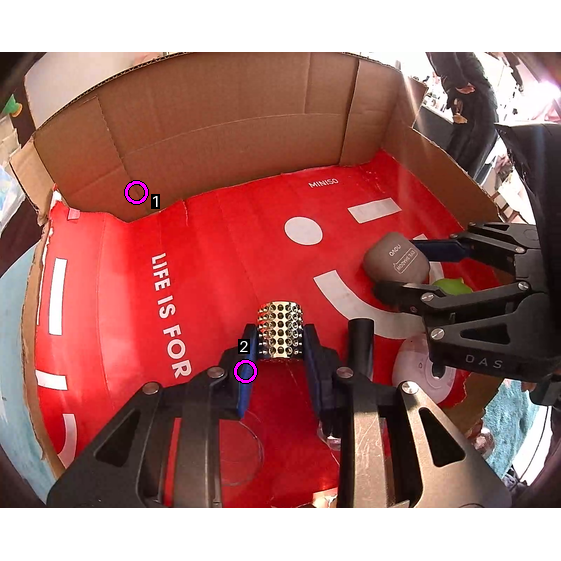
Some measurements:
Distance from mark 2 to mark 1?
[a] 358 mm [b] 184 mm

b

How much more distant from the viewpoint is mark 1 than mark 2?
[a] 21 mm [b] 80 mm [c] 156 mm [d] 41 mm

b

